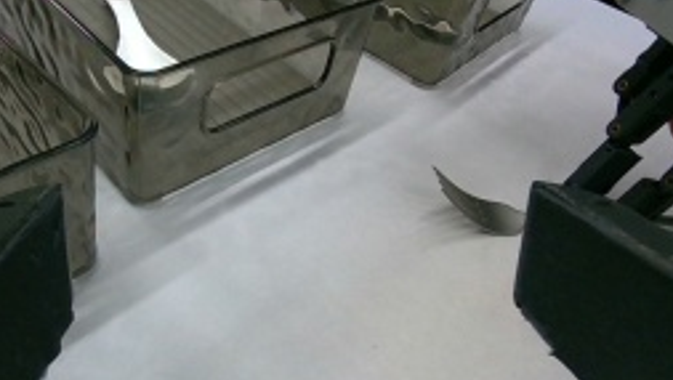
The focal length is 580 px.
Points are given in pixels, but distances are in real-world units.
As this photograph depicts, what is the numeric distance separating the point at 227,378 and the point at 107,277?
0.066m

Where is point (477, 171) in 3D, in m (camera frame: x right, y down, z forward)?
(0.078, -0.011, 0.344)

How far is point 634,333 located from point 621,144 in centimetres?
25.7

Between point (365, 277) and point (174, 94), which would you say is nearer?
point (174, 94)

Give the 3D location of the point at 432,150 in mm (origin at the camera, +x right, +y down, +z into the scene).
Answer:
(54, -24, 347)

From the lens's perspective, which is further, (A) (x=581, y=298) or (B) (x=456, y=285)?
(B) (x=456, y=285)

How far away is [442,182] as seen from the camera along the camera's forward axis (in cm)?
30.8

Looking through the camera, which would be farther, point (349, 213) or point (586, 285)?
point (349, 213)

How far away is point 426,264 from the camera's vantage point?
28.4 cm

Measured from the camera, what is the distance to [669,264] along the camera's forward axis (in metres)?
0.077

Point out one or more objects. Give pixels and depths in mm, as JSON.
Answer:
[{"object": "fork", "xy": [480, 211], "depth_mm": 307}]

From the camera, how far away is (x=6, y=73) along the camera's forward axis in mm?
220

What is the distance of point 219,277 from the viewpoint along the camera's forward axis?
0.247m

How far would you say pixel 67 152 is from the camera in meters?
0.176

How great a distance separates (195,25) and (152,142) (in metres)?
0.171

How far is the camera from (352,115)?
13.89 inches

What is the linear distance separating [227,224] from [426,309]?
0.097 meters

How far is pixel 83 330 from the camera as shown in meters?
0.213
